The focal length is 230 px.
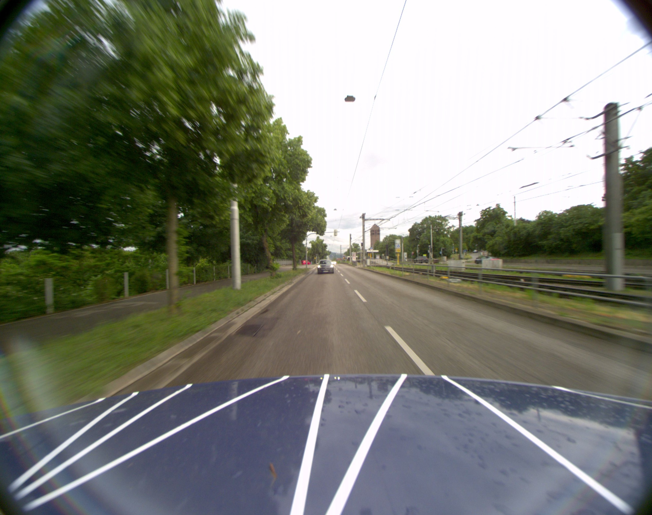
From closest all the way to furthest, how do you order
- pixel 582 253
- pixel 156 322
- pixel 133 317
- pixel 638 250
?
pixel 156 322, pixel 133 317, pixel 638 250, pixel 582 253

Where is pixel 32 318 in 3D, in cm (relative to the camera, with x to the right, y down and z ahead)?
(-844, 166, 655)

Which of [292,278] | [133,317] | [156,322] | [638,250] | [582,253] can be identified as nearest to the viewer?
[156,322]

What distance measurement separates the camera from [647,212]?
20720mm

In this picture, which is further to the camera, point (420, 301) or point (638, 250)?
point (638, 250)

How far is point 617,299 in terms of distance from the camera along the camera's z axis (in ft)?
25.0

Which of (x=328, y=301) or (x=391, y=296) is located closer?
(x=328, y=301)

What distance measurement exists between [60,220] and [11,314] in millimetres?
2762

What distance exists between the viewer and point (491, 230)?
48.2 m

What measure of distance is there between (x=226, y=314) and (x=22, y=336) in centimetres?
435

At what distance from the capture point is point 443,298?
29.0ft

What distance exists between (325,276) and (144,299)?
12893 millimetres

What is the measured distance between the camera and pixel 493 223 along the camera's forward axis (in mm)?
48666

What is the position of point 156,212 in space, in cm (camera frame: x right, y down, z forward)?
(-1048, -293, 1408)

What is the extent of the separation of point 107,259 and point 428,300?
23.0 m

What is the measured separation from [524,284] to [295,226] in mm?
18729

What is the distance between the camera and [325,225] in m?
25.6

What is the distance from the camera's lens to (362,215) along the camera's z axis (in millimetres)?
34061

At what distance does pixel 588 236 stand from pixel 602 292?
85.0 ft

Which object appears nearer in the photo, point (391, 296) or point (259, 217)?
point (391, 296)

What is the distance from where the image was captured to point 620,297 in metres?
8.35

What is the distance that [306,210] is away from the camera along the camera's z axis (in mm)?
16782

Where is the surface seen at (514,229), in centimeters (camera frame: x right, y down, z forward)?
(2856, -468, 3492)
